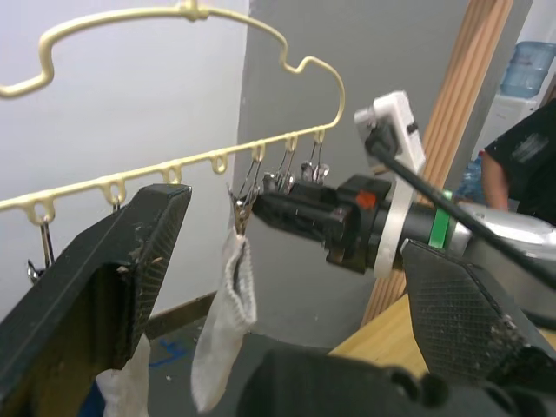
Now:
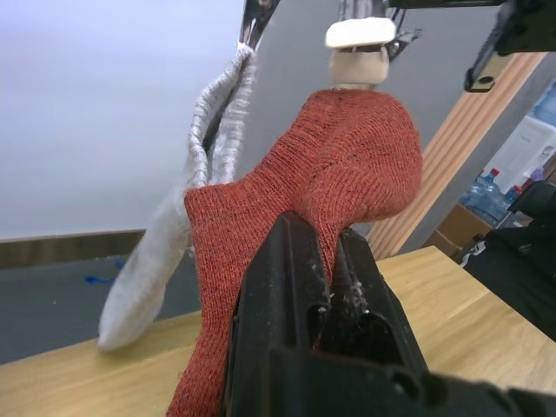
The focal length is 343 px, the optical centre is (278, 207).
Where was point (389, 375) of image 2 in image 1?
on the gripper
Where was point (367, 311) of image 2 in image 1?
on the gripper
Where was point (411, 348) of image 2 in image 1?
on the gripper
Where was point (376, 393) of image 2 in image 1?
on the gripper
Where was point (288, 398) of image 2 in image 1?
on the gripper
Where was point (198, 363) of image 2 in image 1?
on the gripper
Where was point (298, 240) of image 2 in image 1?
on the gripper
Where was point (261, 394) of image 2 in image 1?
on the gripper
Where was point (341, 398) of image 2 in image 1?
on the gripper
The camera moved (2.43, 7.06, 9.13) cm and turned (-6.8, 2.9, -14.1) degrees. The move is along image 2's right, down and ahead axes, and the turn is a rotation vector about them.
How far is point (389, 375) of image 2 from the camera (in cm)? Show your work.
In image 1: it moves with the camera, so can't triangulate
Depth by eye ≈ 4.9 cm
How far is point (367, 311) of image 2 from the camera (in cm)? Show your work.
In image 1: it moves with the camera, so can't triangulate
Depth by eye ≈ 6.3 cm
